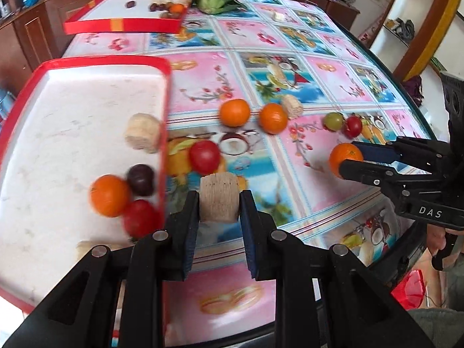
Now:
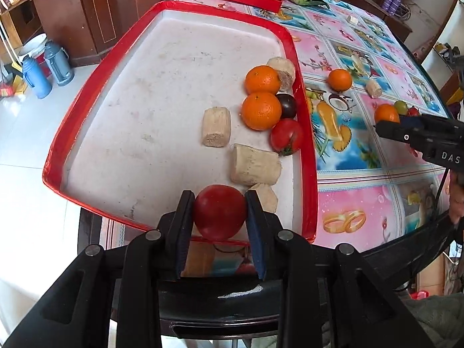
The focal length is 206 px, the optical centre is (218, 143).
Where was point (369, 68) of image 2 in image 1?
[293, 75]
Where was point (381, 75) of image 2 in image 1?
[310, 79]
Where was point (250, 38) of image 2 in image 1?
[130, 82]
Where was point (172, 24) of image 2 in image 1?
[54, 87]
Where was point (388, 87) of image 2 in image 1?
[319, 94]
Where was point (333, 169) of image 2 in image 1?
[213, 242]
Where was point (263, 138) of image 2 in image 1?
[120, 223]
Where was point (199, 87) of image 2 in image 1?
[63, 169]
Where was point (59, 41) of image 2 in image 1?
[5, 84]
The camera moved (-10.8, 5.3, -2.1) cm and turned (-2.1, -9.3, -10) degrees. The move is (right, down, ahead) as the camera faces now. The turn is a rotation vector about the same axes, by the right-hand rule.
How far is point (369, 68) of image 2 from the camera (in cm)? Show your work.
Match in image 1: (293, 75)
Lens distortion: too large to triangulate
Depth by eye: about 30.7 cm
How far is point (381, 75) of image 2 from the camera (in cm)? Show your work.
Match in image 1: (310, 79)
Lens distortion: too large to triangulate
Depth by eye: about 30.5 cm
